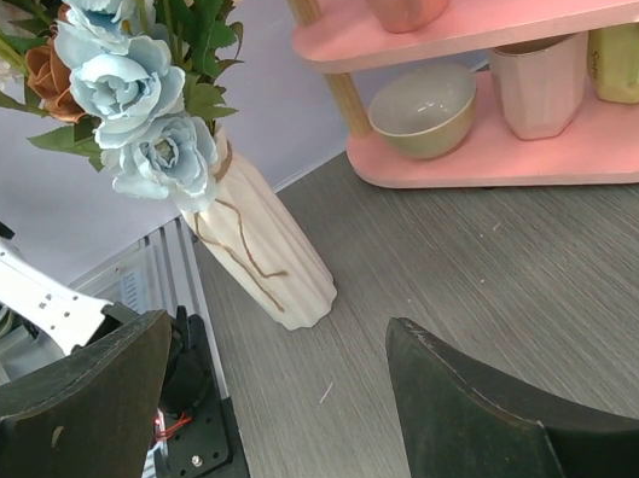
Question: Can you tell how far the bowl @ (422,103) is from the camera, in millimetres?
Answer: 542 millimetres

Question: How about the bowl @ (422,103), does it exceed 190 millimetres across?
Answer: no

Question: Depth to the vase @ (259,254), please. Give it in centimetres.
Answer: 42.4 centimetres

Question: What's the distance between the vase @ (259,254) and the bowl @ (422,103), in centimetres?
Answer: 28.0 centimetres

